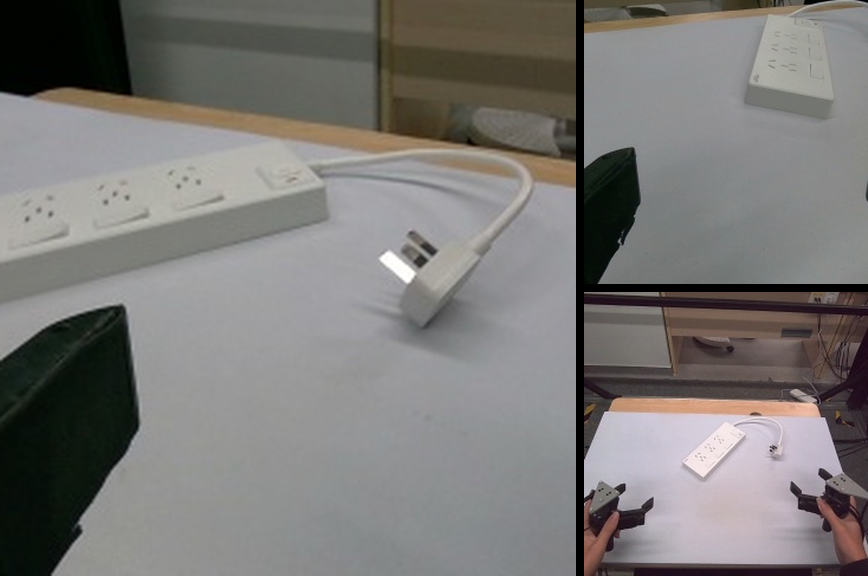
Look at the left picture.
Q1. Give the depth of the surface at 178,564 relative to the camera. Give it in inches. Round it. Just the number.
A1. 7

Q2. How far would I have to move to get from the white power strip located at 127,212 to the plug located at 425,281 in a straight line? Give it in inches. Round it. Just the number.
A2. 7

Q3. How much distance separates the camera from the white power strip located at 127,212? Give it in inches. Round it. Just the number.
A3. 13

Q4. What's the depth to the surface at 96,443? Give it in inches. Round it. Just the number.
A4. 3

Q5. Is the camera more than 4 in away from the plug located at 425,281? (yes/no)
A5. yes

